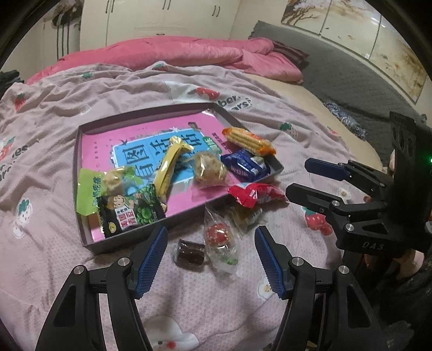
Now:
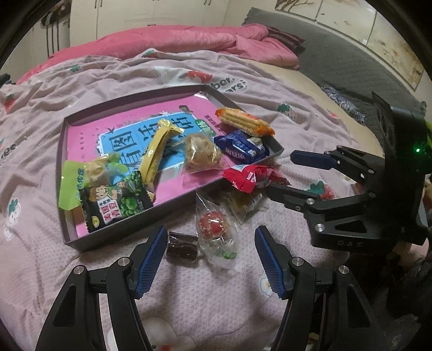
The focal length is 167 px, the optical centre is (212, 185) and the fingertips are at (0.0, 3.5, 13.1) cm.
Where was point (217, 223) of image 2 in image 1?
[223, 233]
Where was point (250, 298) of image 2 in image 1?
[249, 301]
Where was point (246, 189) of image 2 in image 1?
[249, 204]
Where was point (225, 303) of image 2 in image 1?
[226, 305]
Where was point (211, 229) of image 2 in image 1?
[217, 238]
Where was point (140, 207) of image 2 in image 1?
[154, 216]
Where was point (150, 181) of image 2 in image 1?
[163, 194]
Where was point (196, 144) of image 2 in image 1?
[205, 162]
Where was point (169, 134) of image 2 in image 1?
[180, 151]
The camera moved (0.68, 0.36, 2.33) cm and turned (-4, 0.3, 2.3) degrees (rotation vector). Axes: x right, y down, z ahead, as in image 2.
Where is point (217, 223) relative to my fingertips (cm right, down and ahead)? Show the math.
Same point in image 1: (223, 233)
Lens distortion: small
Corrected for the turn = (223, 233) rotated by (4, -0.3, -2.3) degrees = (224, 220)
Disparity in x = 224 - 217 = 7 px, too small to triangulate
Depth ≈ 14.5 cm
Right of the camera = (x - centre x) × depth / focal length = (217 - 212) × 14.5 / 167 = 0.4 cm
Down from the camera = (y - centre y) × depth / focal length = (223 - 185) × 14.5 / 167 = 3.3 cm
Offset = (right, down, depth) - fingertips = (0.4, 3.3, 14.5) - (0.0, 3.5, 13.1) = (0.4, -0.2, 1.4) cm
Between the fingers? maybe
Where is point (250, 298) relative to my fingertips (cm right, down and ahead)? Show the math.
Same point in image 1: (249, 301)
Lens distortion: too large to triangulate
Depth ≈ 13.8 cm
Right of the camera ≈ 3.9 cm
Down from the camera ≈ 11.5 cm
Offset = (right, down, depth) - fingertips = (3.9, 11.5, 13.8) - (0.0, 3.5, 13.1) = (3.9, 8.0, 0.7) cm
Between the fingers? no
